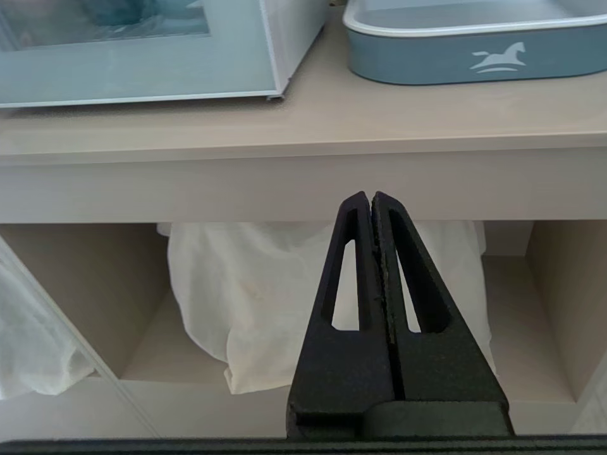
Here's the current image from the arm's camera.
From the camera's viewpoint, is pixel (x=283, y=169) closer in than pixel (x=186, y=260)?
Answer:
yes
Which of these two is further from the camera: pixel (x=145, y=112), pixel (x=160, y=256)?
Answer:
pixel (x=160, y=256)
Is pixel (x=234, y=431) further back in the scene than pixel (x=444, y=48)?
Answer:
yes
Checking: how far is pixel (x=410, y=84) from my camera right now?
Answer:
45.9 cm
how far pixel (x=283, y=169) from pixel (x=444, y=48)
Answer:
21.6 cm
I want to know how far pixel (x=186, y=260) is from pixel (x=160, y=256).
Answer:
29.2 cm
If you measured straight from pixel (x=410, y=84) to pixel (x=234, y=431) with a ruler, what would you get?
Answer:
76.1 cm
